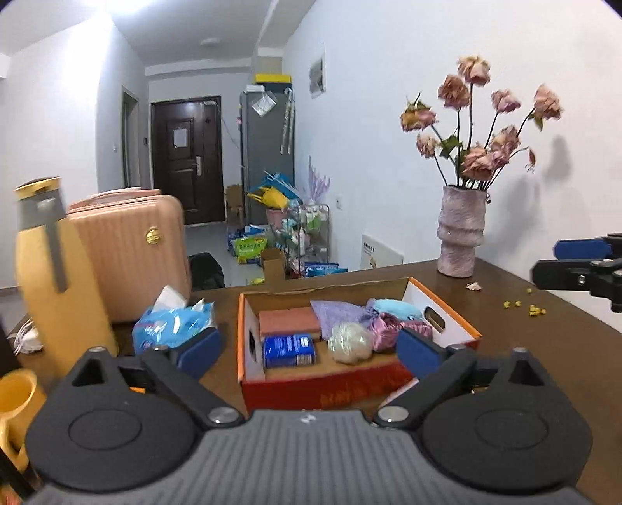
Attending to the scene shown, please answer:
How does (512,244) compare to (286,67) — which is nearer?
(512,244)

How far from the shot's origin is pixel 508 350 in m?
0.408

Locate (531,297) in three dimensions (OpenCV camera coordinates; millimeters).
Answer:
(566, 98, 580)

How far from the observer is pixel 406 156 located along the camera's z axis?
121.1 cm

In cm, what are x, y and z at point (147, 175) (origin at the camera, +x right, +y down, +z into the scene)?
(-251.7, -130.0, 388.4)

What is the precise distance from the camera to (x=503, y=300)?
1.895 ft

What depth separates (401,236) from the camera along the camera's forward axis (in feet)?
4.396

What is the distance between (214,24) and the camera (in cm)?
235.4

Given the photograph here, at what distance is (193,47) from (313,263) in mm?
3367

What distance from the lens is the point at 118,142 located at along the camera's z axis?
255.3cm

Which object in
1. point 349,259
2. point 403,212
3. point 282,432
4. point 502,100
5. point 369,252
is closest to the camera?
point 282,432

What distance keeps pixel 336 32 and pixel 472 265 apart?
6.162 ft

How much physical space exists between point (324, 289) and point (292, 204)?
6.493 ft

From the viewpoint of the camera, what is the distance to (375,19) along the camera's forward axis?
1.147 metres

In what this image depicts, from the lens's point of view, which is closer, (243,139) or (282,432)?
(282,432)

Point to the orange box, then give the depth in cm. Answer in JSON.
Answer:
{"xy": [446, 310], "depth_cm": 43.1}

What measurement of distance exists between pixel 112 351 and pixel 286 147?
2881 millimetres

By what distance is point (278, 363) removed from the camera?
403 millimetres
